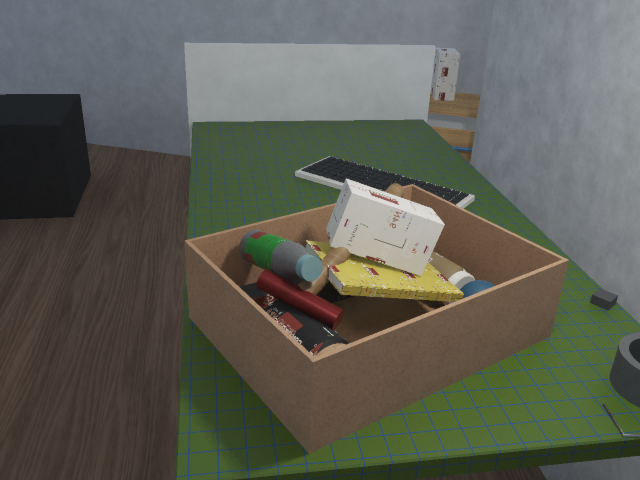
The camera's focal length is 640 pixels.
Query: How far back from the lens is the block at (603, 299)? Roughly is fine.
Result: 94 cm
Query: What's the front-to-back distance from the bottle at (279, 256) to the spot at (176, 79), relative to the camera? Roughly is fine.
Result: 253 cm
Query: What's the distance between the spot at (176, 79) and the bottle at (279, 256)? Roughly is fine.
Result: 276 cm
